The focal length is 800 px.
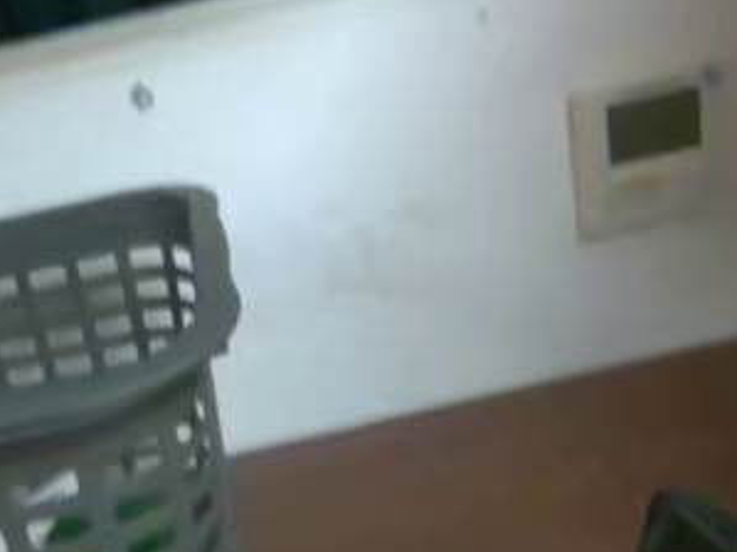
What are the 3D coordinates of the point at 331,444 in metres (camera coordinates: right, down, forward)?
(-0.036, 0.150, 0.726)

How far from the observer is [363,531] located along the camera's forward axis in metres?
0.617

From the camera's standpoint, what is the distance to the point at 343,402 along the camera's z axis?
73.8 cm

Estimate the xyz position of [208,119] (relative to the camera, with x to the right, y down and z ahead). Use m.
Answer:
(-0.127, -0.124, 0.618)

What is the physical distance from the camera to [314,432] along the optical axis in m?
0.743

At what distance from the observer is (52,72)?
578mm

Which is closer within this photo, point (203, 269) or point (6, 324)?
point (203, 269)

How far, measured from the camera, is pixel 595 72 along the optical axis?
0.679 metres

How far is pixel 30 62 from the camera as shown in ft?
1.877

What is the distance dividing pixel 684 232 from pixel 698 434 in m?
0.177

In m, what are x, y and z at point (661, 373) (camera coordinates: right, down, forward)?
(0.253, 0.084, 0.763)

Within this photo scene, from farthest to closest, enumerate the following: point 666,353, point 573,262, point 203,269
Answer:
point 666,353
point 573,262
point 203,269

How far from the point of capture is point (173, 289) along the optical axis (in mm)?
541

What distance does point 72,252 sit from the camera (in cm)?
53.6

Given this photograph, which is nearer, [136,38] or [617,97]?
[136,38]

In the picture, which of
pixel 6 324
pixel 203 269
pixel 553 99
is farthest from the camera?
pixel 553 99

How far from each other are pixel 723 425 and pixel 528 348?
0.524 ft

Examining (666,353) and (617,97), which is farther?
(666,353)

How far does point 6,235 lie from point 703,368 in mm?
600

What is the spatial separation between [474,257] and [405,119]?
0.138 m

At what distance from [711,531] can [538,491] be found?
1.874 feet

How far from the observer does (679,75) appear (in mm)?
696
